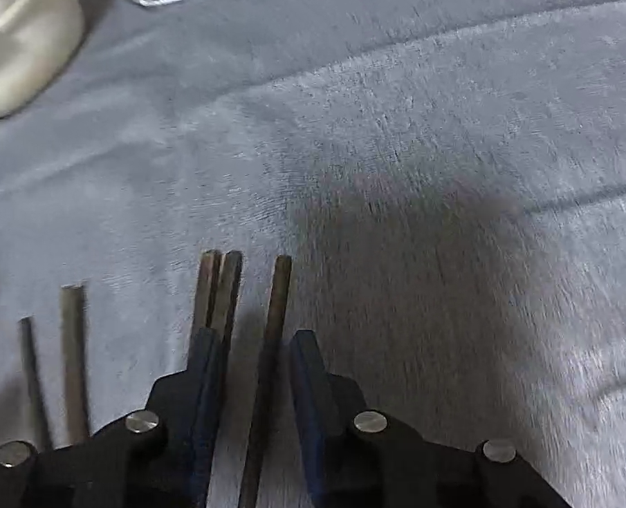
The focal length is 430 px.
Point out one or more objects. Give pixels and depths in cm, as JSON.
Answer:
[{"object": "single chopstick", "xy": [274, 315], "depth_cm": 15.4}]

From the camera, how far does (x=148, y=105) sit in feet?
0.77

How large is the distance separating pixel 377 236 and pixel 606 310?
0.09m

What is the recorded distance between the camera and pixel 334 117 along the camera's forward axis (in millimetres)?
187

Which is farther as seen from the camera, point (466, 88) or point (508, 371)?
point (466, 88)

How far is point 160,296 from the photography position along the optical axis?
0.17 meters

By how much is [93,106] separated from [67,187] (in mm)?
73

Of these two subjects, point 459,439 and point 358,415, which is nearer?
point 358,415

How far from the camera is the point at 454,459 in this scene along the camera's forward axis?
79 millimetres

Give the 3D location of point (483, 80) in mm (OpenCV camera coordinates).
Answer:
(81, -77, 173)

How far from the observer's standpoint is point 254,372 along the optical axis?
0.481 ft

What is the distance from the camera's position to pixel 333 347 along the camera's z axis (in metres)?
0.14

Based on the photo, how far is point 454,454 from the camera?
3.16 inches

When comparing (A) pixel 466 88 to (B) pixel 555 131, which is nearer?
(B) pixel 555 131

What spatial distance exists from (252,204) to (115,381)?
0.10 meters

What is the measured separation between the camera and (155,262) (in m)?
0.18

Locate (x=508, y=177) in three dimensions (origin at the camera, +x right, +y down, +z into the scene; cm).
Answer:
(7.7, -2.8, 15.1)

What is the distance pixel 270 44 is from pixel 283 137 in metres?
0.08
